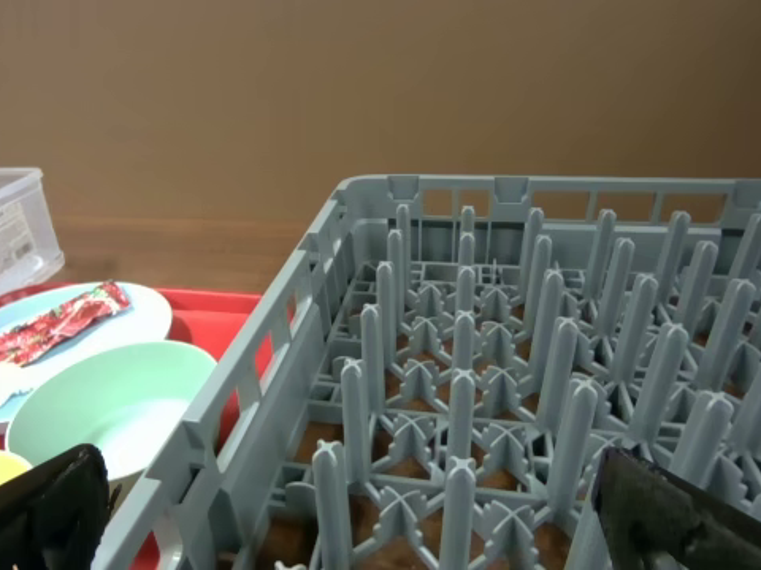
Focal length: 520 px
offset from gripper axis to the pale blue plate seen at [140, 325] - 18.3 centimetres left, then 14.4 centimetres down.
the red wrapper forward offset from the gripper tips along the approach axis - 27.9 centimetres.
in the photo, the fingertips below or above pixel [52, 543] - Above.
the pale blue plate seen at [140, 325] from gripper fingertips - 38.9 centimetres.
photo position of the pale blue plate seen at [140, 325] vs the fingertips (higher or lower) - Higher.
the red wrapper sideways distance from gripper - 27.0 centimetres left.
